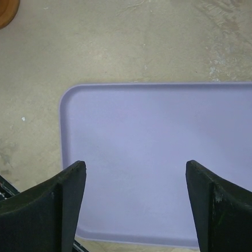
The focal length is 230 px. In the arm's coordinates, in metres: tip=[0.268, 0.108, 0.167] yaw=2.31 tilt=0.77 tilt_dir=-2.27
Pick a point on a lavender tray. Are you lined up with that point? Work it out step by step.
Lavender tray: at (179, 126)
Where the gripper would land if lowered straight down: (151, 137)
Gap right in the picture ≈ 0.037 m
Gap up in the picture ≈ 0.015 m
Picture right, in the arm's axes = (cos(yaw), sin(yaw)) = (cos(2.31), sin(2.31)) = (-0.674, 0.739)
Picture up, in the arm's axes = (-sin(yaw), cos(yaw)) = (-0.739, -0.674)
Move = gap right × picture right + gap up × picture up = 0.037 × (-0.674, 0.739) + 0.015 × (-0.739, -0.674) = (-0.036, 0.017) m
Target = tip + move = (0.268, 0.108) + (-0.036, 0.017) = (0.232, 0.125) m
Length of the move = √((-0.036)² + 0.017²) = 0.040 m
Lined up (within 0.02 m)? 0.040 ≥ 0.02, so no
